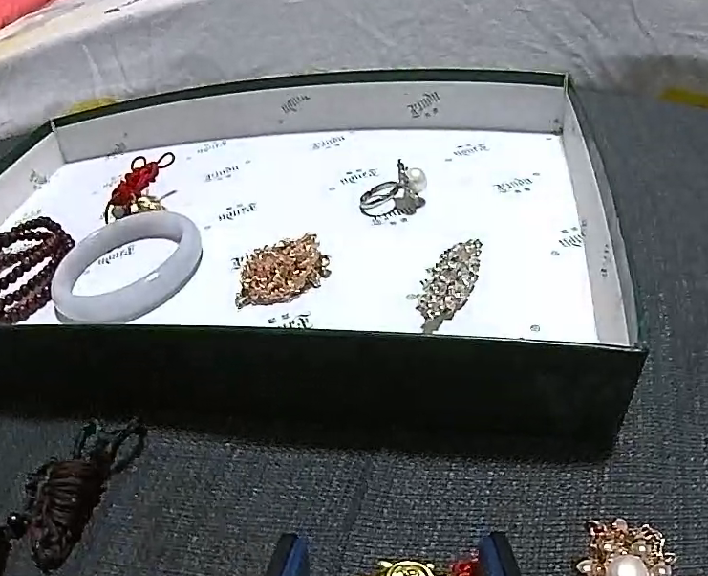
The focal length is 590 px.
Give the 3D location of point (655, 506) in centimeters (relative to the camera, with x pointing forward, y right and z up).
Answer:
(13.0, 7.8, -5.4)

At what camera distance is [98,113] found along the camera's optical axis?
0.356 m

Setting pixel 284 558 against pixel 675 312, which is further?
pixel 675 312

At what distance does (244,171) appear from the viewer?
12.05 inches

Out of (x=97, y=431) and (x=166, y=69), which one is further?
(x=166, y=69)

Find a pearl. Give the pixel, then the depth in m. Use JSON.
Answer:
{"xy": [393, 191], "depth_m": 0.266}

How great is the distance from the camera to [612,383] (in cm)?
13.4

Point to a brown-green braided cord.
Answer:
(60, 506)

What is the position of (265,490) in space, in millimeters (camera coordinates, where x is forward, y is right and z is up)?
(151, -25, -54)

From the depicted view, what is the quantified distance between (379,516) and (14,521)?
0.110 meters

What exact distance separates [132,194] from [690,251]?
25.5 centimetres

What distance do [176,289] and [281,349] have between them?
0.094 metres

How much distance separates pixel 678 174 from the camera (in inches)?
11.06

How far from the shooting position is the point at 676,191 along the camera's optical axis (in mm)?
264

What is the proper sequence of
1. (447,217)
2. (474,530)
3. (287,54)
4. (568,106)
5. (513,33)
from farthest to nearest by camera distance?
(287,54), (513,33), (568,106), (447,217), (474,530)

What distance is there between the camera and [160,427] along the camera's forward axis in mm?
173

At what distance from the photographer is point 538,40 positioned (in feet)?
1.462

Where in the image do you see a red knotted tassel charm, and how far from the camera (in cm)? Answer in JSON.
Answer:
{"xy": [133, 179], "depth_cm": 27.6}

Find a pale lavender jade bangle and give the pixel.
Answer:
(130, 268)

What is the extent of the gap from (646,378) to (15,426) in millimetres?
215

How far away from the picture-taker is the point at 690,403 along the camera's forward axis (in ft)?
0.511
